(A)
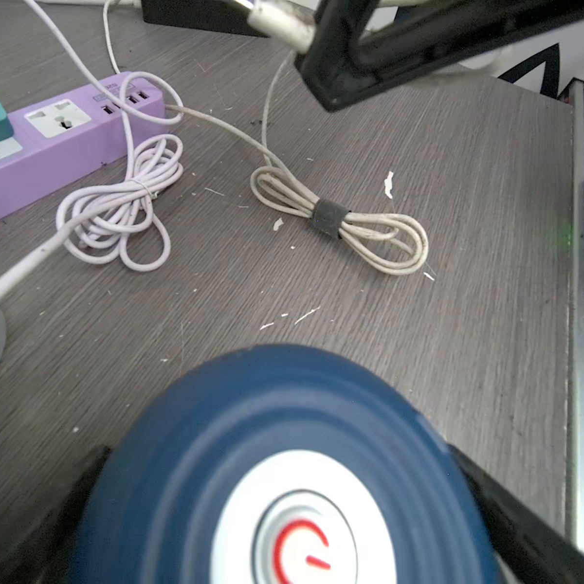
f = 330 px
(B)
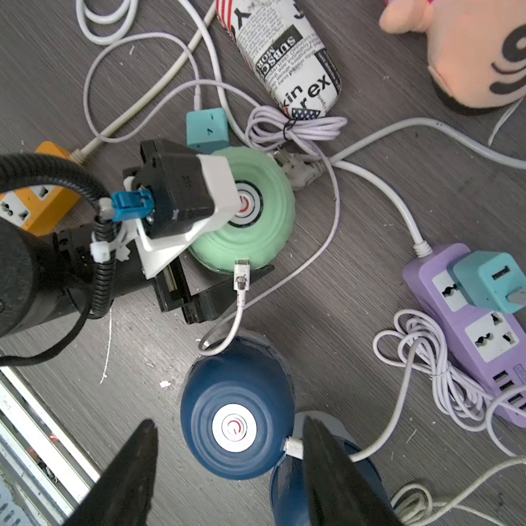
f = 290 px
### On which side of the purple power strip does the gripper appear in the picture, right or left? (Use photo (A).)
right

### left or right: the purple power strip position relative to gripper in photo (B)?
right

